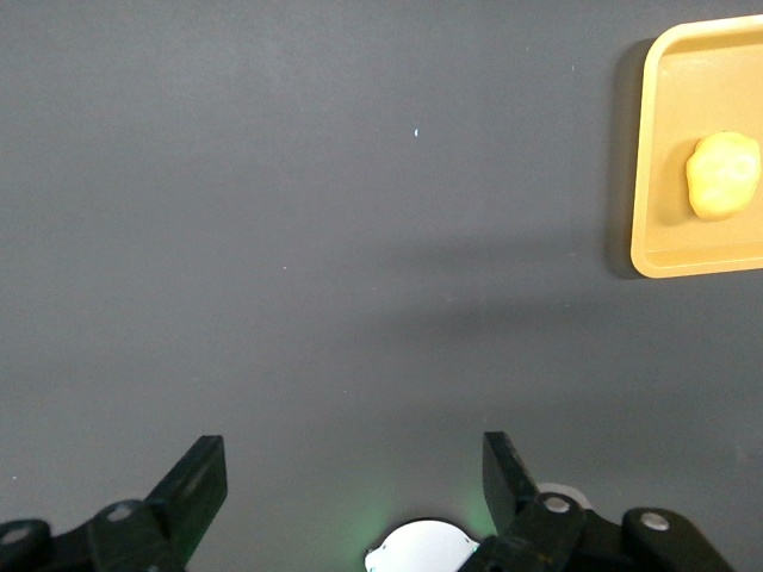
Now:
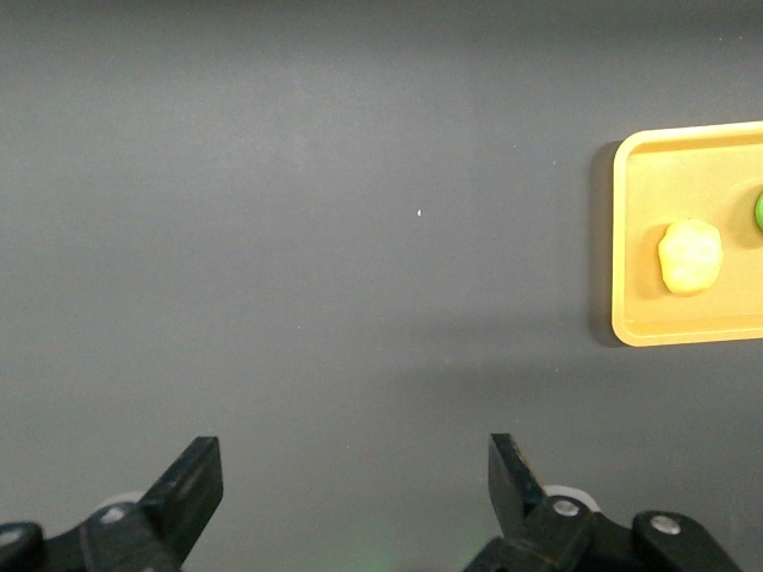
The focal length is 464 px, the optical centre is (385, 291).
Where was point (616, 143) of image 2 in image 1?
[648, 41]
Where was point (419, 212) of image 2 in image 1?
[415, 132]
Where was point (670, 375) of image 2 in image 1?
[688, 308]
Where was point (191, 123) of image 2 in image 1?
[140, 27]
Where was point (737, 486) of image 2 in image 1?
[747, 417]
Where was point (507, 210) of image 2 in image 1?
[517, 126]
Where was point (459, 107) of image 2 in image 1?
[462, 0]
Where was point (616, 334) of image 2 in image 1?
[634, 265]
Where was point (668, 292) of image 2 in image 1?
[694, 217]
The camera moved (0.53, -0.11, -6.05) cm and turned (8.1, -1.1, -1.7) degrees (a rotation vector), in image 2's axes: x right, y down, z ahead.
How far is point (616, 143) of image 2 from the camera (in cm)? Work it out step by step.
In image 1: (648, 41)
Lens distortion: small
Corrected for the turn = (648, 41) rotated by (-8.1, 1.1, 1.7) degrees = (649, 125)
Disparity in x = 649 - 616 = 33 px
Pixels from centre = 649 - 385 = 264 px
Depth = (focal length * move right - pixels from centre * move ahead) / disparity = (464 * 0.53 - 264 * (-6.05)) / 33 = (245.92 - (-1597.2)) / 33 = 1843.12 / 33 = 55.9 cm
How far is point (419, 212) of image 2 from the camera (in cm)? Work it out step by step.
In image 1: (415, 132)
Lens distortion: small
Corrected for the turn = (415, 132) rotated by (-8.1, 1.1, 1.7) degrees = (426, 203)
Disparity in y = 203 - 212 = -9 px, too small to triangulate
Depth: about 59.1 cm
